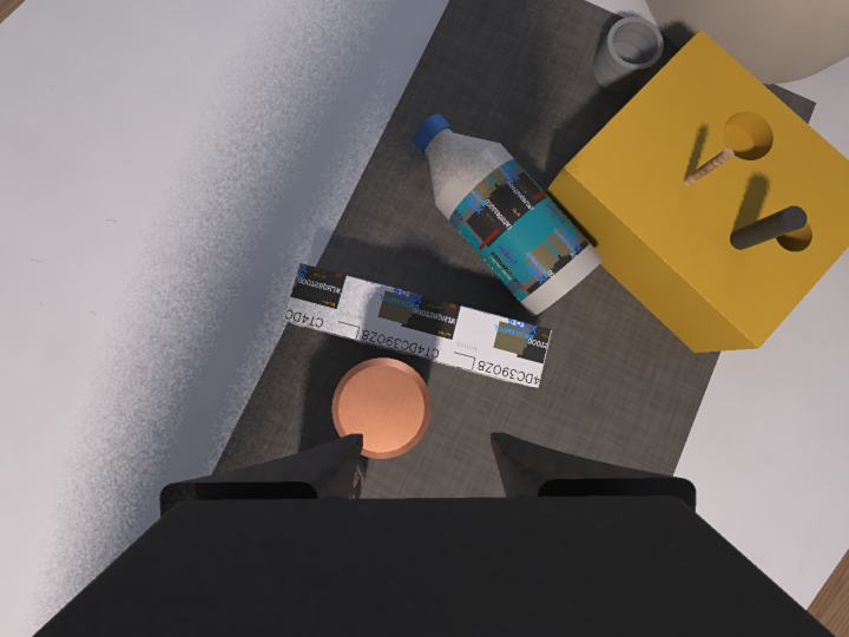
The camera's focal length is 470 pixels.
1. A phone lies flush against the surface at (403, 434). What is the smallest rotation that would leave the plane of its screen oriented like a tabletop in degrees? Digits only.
0
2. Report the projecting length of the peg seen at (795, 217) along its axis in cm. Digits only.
4.7
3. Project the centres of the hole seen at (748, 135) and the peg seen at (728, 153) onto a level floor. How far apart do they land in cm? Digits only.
5.7
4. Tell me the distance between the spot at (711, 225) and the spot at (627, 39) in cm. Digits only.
19.6
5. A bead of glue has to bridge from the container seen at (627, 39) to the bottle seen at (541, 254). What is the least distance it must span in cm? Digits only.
12.4
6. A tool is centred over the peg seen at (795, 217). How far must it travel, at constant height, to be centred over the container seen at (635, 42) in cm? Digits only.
18.2
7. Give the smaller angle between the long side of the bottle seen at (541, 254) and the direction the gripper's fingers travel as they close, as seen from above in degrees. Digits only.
50
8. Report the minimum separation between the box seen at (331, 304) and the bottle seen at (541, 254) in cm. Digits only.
1.0
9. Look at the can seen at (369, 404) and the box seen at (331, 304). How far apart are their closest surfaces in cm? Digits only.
0.8
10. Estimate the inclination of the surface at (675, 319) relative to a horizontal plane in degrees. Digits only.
90
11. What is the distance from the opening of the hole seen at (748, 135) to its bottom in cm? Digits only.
1.8
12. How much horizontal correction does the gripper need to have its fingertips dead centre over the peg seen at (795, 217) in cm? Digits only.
24.9
